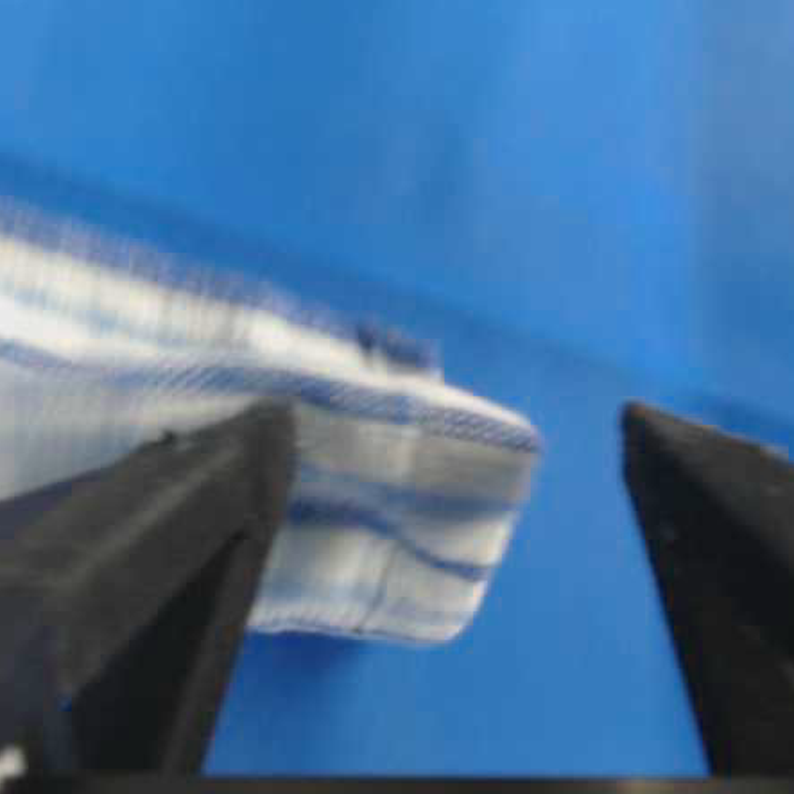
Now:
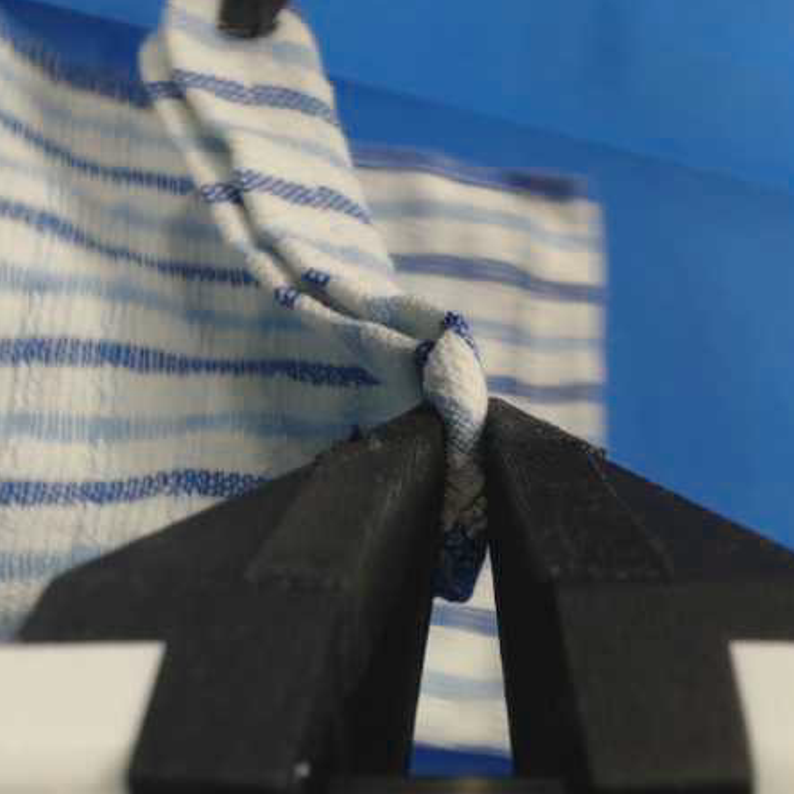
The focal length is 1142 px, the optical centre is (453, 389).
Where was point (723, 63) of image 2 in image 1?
[596, 213]
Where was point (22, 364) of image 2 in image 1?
out of view
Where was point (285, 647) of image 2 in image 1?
on the gripper
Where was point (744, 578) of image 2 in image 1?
on the gripper
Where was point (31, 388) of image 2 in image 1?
out of view
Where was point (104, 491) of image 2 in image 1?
out of view
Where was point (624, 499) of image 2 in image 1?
on the gripper
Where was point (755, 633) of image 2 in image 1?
on the gripper
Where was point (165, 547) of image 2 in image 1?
on the gripper
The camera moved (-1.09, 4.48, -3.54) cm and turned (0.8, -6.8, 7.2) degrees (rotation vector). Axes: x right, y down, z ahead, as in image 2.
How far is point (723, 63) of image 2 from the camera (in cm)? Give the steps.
Match in image 1: (596, 213)
Lens distortion: small
With the camera's turn undone = (596, 213) rotated by (-0.8, 6.8, -7.2) degrees = (713, 200)
Shift in y = 200 − 63 = 137 px
Pixels from centre = 200 − 389 = -189 px
Depth = (focal length × move down − pixels from centre × move ahead) / shift = (1142 × 4.48 − (-189) × (-3.54)) / 137 = (5116.16 − 669.06) / 137 = 4447.1 / 137 = 32.5 cm
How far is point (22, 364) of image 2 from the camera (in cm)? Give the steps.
Match in image 1: out of view, so can't triangulate
Estimated depth ≈ 22.1 cm
